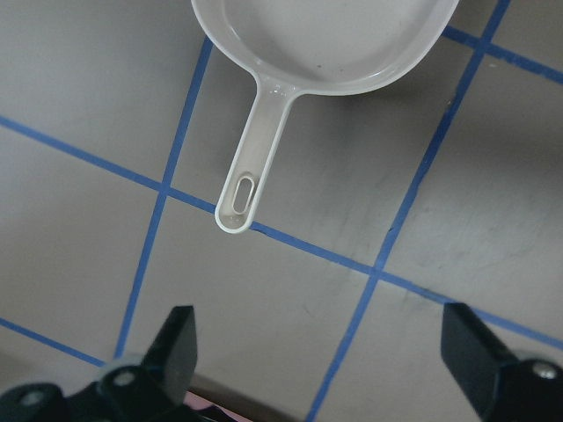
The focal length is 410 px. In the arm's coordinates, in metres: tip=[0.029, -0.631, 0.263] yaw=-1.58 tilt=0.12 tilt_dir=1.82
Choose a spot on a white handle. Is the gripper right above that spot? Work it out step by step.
White handle: pixel (259, 127)
Spot straight below the gripper: (336, 187)
Gap right in the picture ≈ -0.061 m
Gap up in the picture ≈ 0.062 m
Picture right, in the arm's axes = (cos(yaw), sin(yaw)) = (cos(-1.58), sin(-1.58)) = (-0.009, -1.000)
Picture up, in the arm's axes = (-sin(yaw), cos(yaw)) = (1.000, -0.009)
Move = gap right × picture right + gap up × picture up = -0.061 × (-0.009, -1.000) + 0.062 × (1.000, -0.009) = (0.063, 0.060) m
Goal = tip + move = (0.029, -0.631) + (0.063, 0.060) = (0.092, -0.571) m
Length of the move = √(0.063² + 0.060²) = 0.087 m
Lined up (within 0.02 m)? 0.087 ≥ 0.02, so no
